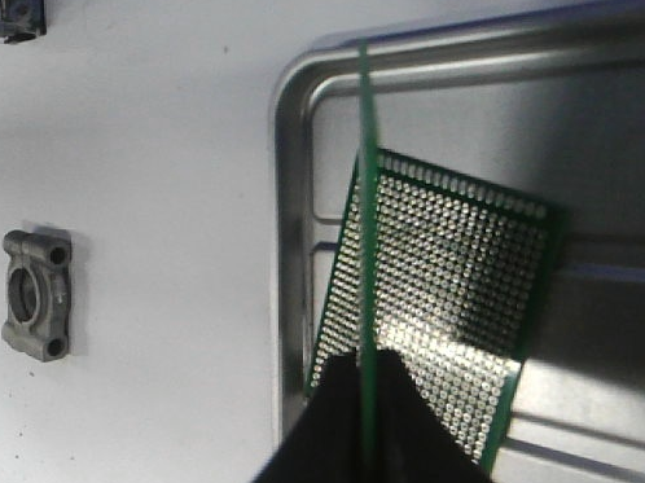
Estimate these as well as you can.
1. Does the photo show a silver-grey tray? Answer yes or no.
yes
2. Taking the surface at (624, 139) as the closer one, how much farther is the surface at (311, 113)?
53 mm
